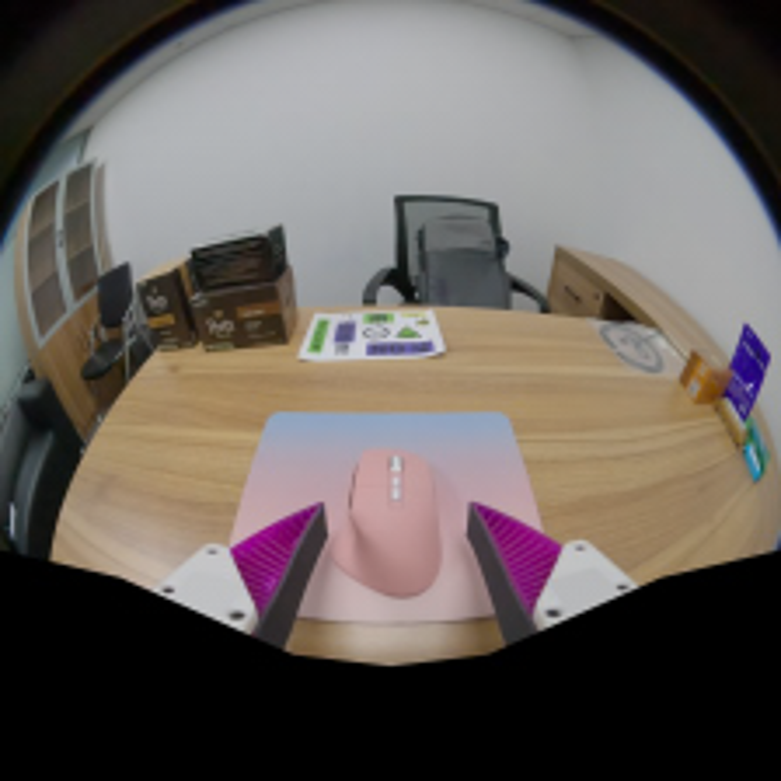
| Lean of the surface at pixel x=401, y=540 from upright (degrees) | 53 |
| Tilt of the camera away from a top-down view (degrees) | 49 |
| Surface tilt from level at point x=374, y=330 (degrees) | 1 |
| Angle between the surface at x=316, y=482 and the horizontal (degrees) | 0 |
